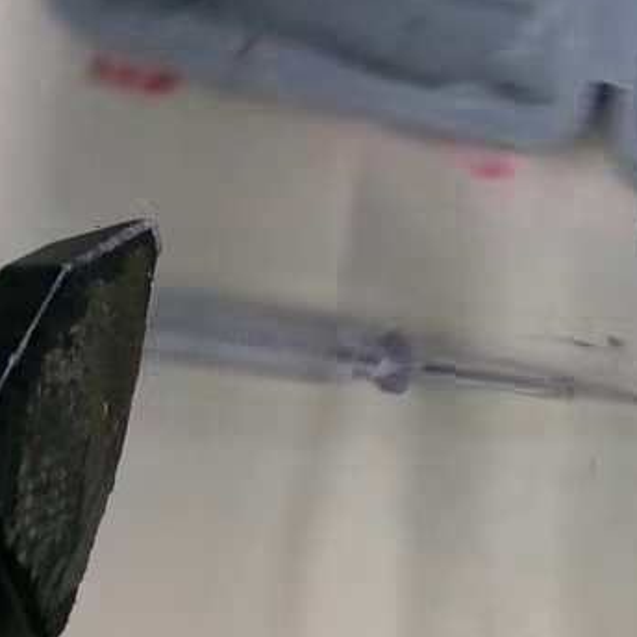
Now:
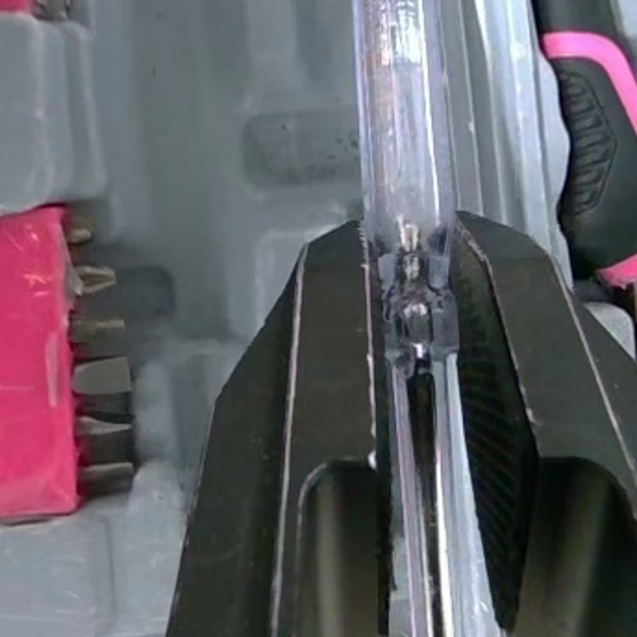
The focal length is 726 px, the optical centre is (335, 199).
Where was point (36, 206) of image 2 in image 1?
out of view
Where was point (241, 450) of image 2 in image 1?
on the gripper
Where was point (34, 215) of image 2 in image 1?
out of view
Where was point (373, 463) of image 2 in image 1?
on the gripper
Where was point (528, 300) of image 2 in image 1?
on the gripper
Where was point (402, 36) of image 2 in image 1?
out of view
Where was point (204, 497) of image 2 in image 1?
on the gripper
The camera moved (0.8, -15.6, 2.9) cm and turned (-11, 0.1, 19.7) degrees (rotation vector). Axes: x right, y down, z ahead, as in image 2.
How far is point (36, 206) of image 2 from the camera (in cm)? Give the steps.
Match in image 1: out of view, so can't triangulate
Estimated depth ≈ 10.8 cm
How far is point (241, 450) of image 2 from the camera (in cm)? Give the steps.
Match in image 1: it moves with the camera, so can't triangulate
Estimated depth ≈ 6.1 cm
